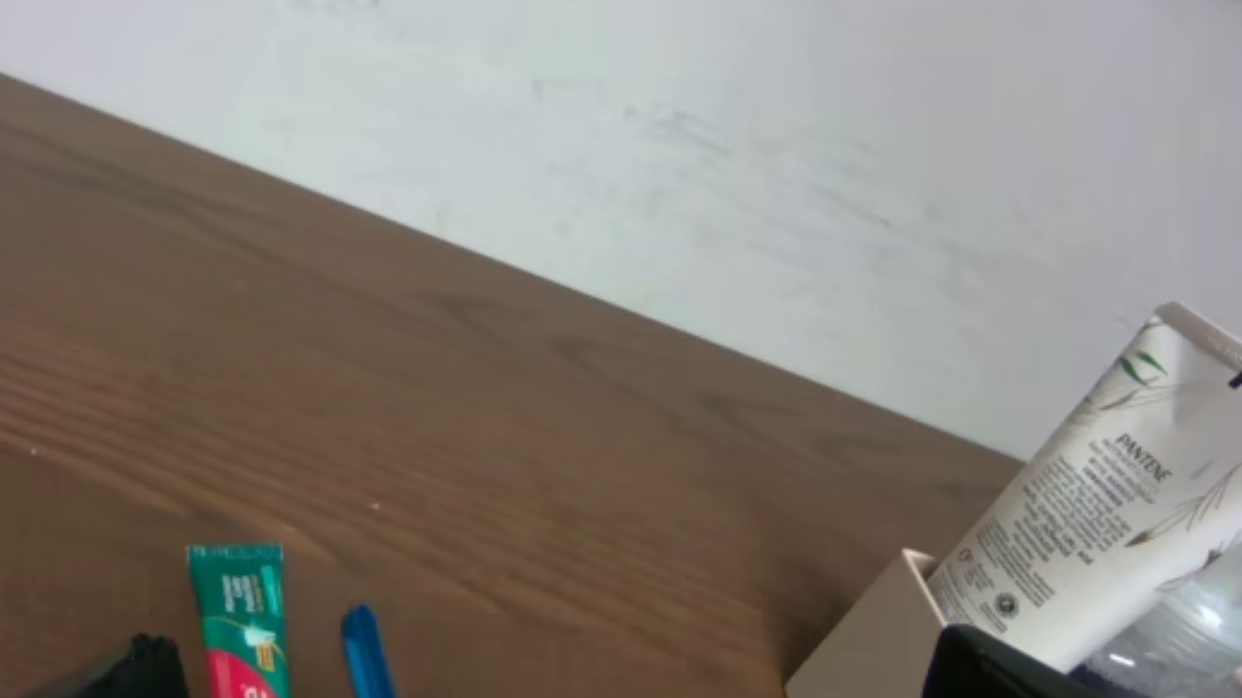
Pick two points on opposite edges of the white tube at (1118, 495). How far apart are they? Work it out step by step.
Actual span ≈ 5.9 cm
Endpoints: (1051, 438), (1202, 567)
Apparent span = sqrt((1202 - 1051)^2 + (567 - 438)^2) = 199 px
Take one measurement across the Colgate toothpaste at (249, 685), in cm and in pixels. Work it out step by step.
Actual span ≈ 2.2 cm
Endpoints: (211, 688), (285, 683)
Apparent span = sqrt((285 - 211)^2 + (688 - 683)^2) = 74 px
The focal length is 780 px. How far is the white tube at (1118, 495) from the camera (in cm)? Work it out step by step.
Depth = focal length * actual span / apparent span = 780 * 5.9 / 199 = 23.1 cm
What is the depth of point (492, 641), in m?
0.311
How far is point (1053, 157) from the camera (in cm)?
54.8
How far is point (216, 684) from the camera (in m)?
0.236
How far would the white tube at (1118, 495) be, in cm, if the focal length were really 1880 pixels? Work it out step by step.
Depth = focal length * actual span / apparent span = 1880 * 5.9 / 199 = 55.7 cm
